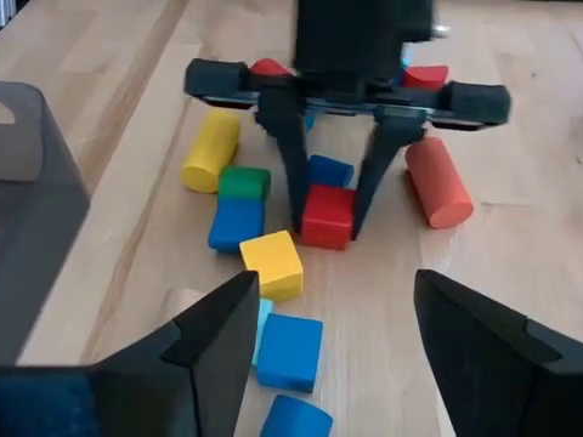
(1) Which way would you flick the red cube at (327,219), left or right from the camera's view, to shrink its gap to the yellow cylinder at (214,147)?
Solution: left
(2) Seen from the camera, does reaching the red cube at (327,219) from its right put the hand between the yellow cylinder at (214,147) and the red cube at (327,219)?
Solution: no
